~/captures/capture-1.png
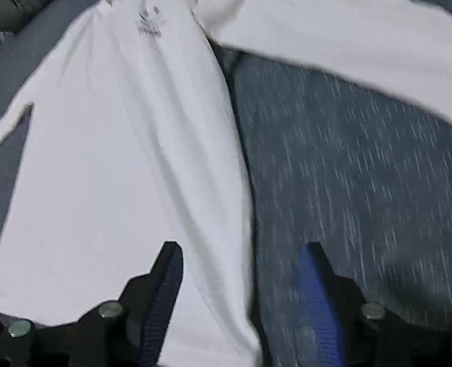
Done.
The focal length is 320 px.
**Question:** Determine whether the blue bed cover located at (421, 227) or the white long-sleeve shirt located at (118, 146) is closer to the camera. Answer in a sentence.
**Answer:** In the comparison between the blue bed cover located at (421, 227) and the white long-sleeve shirt located at (118, 146), the closer to the camera is the blue bed cover.

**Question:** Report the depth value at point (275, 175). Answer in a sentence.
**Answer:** Point (275, 175) is at a depth of 24.7 centimeters.

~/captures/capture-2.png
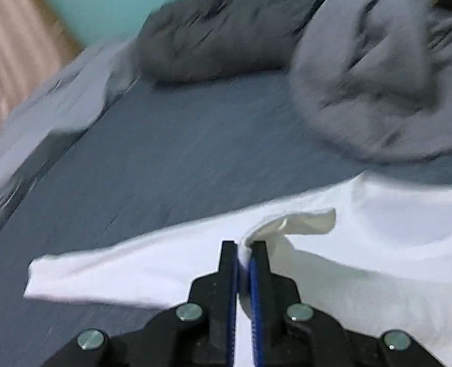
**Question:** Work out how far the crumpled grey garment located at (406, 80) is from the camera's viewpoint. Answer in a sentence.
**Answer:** The crumpled grey garment located at (406, 80) is at a depth of 44.5 centimeters.

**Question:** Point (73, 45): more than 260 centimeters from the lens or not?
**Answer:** no

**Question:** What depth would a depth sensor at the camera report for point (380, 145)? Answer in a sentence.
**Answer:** Point (380, 145) is at a depth of 45.8 centimeters.

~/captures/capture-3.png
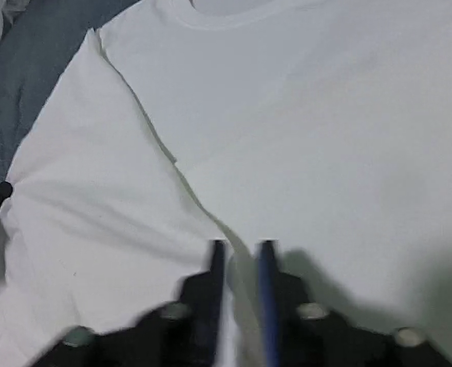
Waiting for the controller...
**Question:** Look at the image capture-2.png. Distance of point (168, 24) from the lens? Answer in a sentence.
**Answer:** The estimated depth of point (168, 24) from the camera is 90.8 centimeters.

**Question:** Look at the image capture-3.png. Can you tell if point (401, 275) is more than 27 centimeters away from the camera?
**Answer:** no

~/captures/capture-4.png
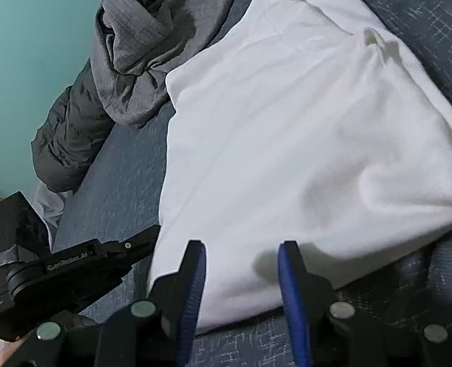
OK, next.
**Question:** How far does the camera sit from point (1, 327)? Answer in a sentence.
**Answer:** The depth of point (1, 327) is 17.9 centimeters.

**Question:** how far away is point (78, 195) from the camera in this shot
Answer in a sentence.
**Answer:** From the look of it, point (78, 195) is 105.0 centimeters from the camera.

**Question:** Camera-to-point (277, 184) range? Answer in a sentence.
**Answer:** The camera sees point (277, 184) at a depth of 15.4 centimeters.

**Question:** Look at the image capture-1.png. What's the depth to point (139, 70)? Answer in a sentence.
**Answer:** The camera is separated from point (139, 70) by 40.4 centimeters.

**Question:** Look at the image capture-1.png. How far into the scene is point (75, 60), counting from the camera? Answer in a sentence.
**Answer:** The depth at point (75, 60) is 53.0 centimeters.

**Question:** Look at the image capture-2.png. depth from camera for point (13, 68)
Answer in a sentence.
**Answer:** Point (13, 68) lies at roughly 133.1 centimeters from the camera.

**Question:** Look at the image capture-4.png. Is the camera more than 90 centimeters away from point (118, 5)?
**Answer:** no

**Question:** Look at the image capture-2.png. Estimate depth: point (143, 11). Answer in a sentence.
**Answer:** The range from the camera to point (143, 11) is 129.2 centimeters.

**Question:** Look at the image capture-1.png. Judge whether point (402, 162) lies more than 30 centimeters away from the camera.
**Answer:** no

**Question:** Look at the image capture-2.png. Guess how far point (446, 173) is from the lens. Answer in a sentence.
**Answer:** From the lens, point (446, 173) is about 38.4 centimeters away.

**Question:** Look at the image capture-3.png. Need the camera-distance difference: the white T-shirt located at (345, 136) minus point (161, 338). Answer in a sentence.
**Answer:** Along the optical axis, the white T-shirt located at (345, 136) lies beyond point (161, 338) by 6.9 centimeters.

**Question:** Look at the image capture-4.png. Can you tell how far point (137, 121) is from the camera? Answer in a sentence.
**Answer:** Point (137, 121) sits 59.1 centimeters from the camera.

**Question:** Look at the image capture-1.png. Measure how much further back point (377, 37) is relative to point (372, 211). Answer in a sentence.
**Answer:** The extra depth of point (377, 37) over point (372, 211) is 4.5 centimeters.

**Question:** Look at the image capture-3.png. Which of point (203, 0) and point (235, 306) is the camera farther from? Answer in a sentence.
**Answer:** Of the two, point (203, 0) and point (235, 306), the farther is point (203, 0).

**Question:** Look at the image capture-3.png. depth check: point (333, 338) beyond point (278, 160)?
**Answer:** no

